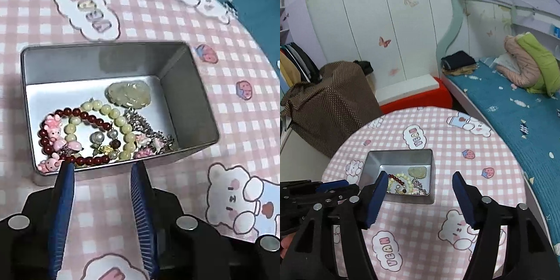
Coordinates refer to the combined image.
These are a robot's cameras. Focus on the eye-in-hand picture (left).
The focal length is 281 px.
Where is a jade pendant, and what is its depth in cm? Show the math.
Position in the image: (128, 94)
Edge pixels: (107, 97), (151, 94)
Apparent span = √((151 − 107)² + (97 − 94)²) = 44 px
Actual span ≈ 4.5 cm
Distance from the camera = focal length × actual span / apparent span = 281 × 4.5 / 44 = 28.7 cm
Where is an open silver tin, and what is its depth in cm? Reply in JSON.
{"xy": [185, 84], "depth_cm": 24.6}
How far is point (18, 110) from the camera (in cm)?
24.5
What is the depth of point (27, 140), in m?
0.237
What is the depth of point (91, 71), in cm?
25.6
